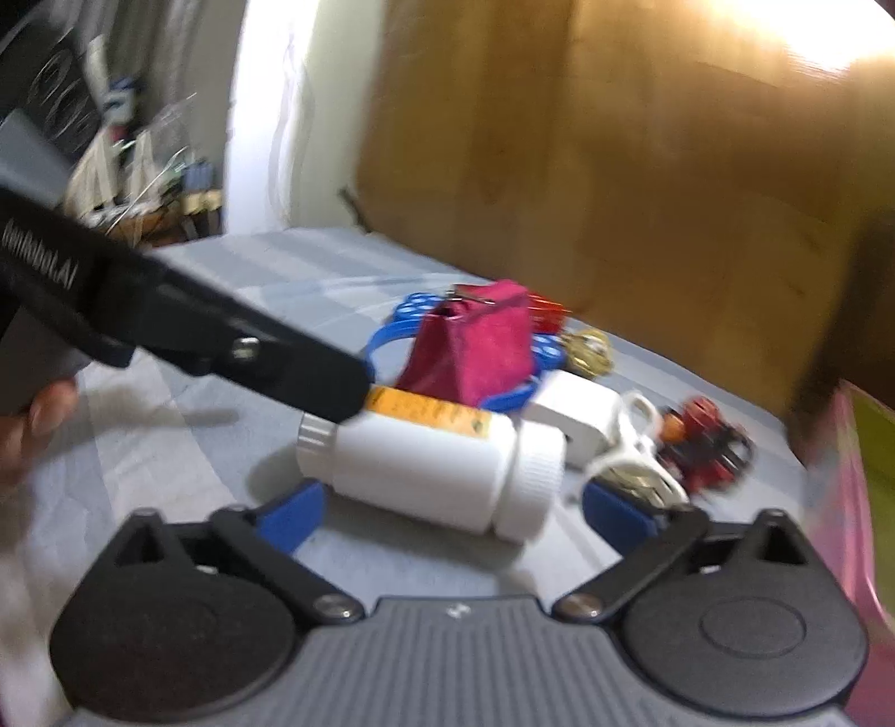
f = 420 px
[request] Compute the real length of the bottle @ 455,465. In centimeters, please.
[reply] 10.3
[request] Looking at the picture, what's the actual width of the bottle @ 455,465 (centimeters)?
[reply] 4.7
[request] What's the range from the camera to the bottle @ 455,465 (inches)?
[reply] 5.8
